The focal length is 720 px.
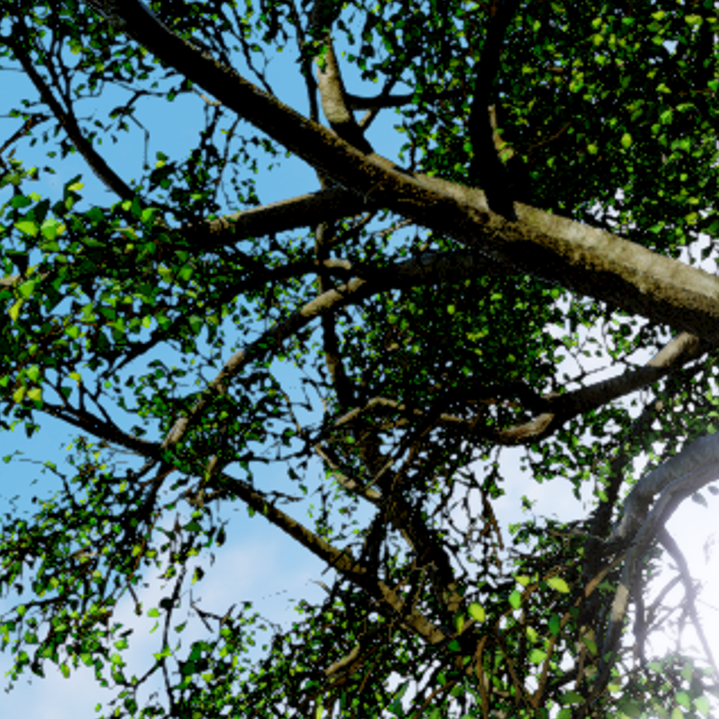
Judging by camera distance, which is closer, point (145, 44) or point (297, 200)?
point (145, 44)

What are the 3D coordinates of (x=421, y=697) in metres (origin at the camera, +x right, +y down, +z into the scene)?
(0.46, 2.55, 5.97)

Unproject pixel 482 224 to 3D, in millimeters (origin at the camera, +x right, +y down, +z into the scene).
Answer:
(824, -933, 4836)

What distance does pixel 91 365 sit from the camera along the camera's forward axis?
706cm

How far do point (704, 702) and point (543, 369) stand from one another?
5.63 metres

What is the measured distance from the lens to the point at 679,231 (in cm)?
914

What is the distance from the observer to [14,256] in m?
3.28

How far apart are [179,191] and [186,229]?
4.17 feet

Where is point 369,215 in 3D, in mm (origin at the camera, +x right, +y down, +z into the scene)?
(138, -2204, 10658)

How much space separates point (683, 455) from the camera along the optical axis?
742 cm

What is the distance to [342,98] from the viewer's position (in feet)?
25.9

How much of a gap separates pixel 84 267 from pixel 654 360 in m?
4.37

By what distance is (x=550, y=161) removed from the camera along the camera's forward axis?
304 inches

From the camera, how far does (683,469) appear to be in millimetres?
7483

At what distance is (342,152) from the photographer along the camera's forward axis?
14.6 ft

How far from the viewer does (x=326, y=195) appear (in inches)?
294

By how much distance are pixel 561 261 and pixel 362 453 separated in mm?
7972

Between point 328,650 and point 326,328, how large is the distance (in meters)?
7.18

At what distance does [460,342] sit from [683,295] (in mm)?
5278
